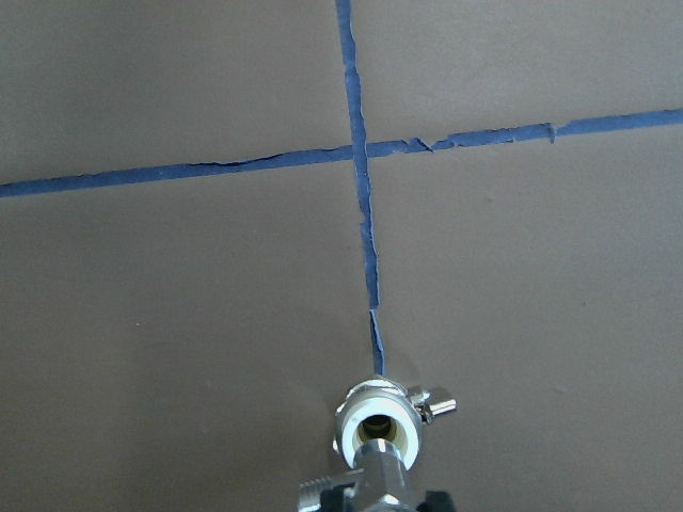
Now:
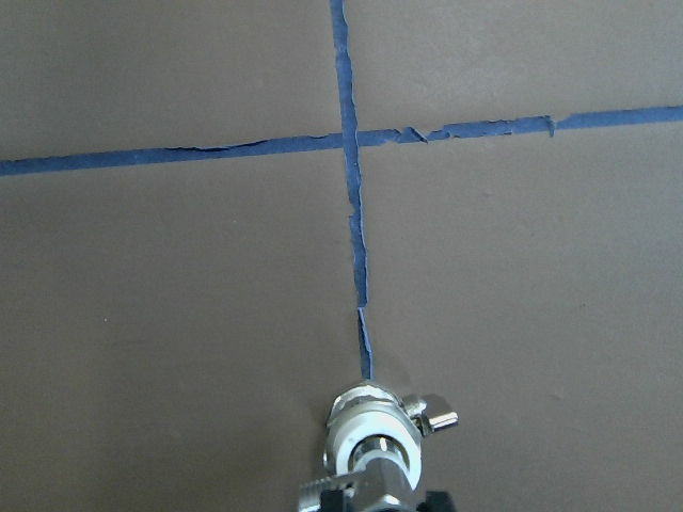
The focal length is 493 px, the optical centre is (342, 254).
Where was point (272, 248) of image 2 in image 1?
[289, 254]
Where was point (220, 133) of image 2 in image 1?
[238, 148]
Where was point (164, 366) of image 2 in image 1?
[192, 366]
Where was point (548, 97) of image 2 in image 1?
[548, 105]
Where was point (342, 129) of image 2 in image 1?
[351, 141]
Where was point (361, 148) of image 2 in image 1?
[370, 159]
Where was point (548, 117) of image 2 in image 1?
[548, 124]
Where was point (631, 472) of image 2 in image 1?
[632, 461]
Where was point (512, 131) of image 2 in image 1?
[514, 139]
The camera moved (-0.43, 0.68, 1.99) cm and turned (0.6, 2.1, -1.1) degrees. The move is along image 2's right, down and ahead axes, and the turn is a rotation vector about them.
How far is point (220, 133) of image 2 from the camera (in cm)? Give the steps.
In image 1: (238, 148)
Lens distortion: small
Without the rotation = (238, 148) rotated by (-0.6, -2.1, 1.1) degrees = (221, 150)
Shift in y = 150 - 133 = 17 px
Pixels from centre = 150 - 254 = -104 px
Depth = (focal length * move down - pixels from centre * move ahead) / shift = (493 * 0.68 - (-104) * 1.99) / 17 = (335.24 - (-206.96)) / 17 = 542.2 / 17 = 31.9 cm
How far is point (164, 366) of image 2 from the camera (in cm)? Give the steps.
In image 1: (192, 366)
Lens distortion: small
Without the rotation = (192, 366) rotated by (-0.6, -2.1, 1.1) degrees = (169, 370)
Shift in x = 169 - 164 = 5 px, too small to triangulate
Estimated depth ≈ 29.6 cm
